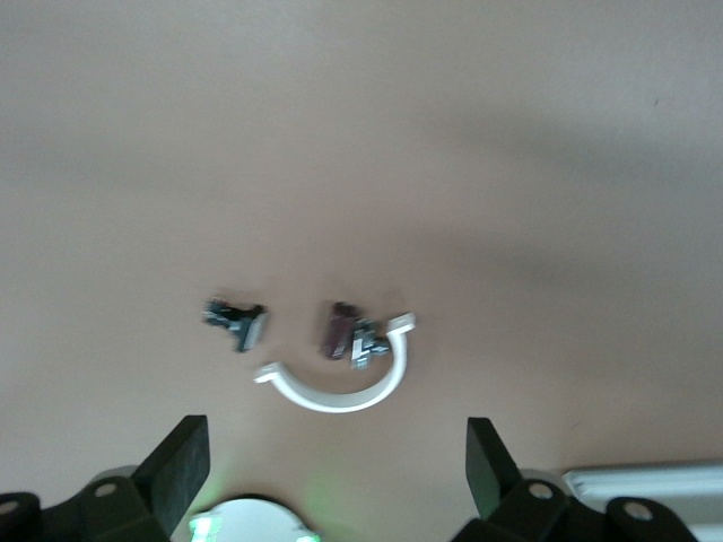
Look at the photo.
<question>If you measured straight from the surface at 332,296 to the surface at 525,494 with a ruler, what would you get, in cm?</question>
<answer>39 centimeters.</answer>
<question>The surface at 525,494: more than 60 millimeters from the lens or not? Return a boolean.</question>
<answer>True</answer>
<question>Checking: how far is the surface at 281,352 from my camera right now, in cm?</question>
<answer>53 centimeters.</answer>
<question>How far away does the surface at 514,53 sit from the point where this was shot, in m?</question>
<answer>0.37 meters.</answer>
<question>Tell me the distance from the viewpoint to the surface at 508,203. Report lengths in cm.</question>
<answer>43 centimeters.</answer>
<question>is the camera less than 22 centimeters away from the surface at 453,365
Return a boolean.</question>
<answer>False</answer>
